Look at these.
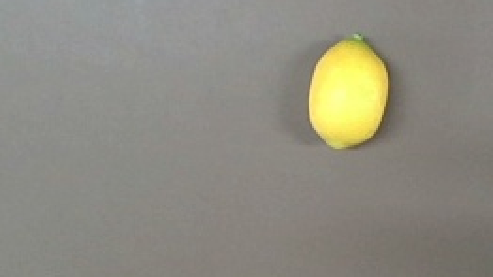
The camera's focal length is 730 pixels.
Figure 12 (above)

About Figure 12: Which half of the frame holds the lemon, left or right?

right

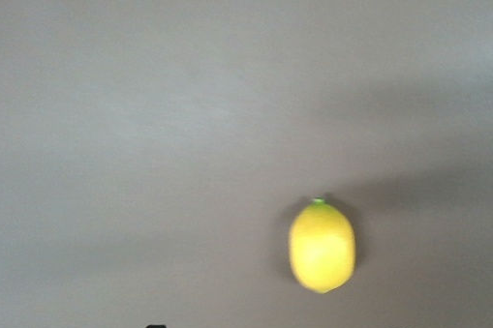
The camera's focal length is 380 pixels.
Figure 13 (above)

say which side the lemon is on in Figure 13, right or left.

right

